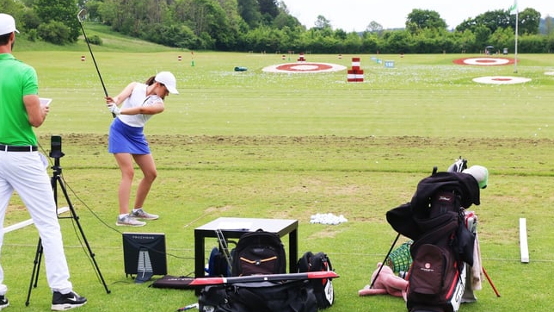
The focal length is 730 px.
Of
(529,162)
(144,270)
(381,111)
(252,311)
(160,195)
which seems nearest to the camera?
(252,311)

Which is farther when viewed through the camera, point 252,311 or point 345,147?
point 345,147

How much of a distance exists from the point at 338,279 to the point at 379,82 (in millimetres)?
39657

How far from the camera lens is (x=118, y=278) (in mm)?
7802

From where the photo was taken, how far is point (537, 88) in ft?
134

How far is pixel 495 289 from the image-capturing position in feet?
23.3

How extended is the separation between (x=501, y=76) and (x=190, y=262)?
1727 inches

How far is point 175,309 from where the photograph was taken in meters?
6.72

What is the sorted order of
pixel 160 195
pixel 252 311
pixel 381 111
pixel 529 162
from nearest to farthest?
pixel 252 311, pixel 160 195, pixel 529 162, pixel 381 111

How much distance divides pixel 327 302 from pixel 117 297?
2.04m

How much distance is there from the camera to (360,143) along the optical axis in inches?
768

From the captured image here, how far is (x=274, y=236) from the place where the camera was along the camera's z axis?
670cm

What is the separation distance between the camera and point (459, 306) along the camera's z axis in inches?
269

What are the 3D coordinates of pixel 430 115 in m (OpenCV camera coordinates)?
(5.50, -1.43, 26.29)

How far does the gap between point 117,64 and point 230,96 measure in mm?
37812

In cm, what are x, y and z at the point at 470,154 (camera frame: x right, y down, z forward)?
(454, -3, 1724)

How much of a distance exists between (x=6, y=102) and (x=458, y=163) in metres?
4.27

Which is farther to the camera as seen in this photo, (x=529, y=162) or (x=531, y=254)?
(x=529, y=162)

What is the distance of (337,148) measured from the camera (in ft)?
61.1

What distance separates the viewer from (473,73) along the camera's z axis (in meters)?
52.1

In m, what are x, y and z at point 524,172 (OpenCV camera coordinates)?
(5.01, 0.34, 14.93)

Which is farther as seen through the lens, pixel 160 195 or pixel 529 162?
pixel 529 162

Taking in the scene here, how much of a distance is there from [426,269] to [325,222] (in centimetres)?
407
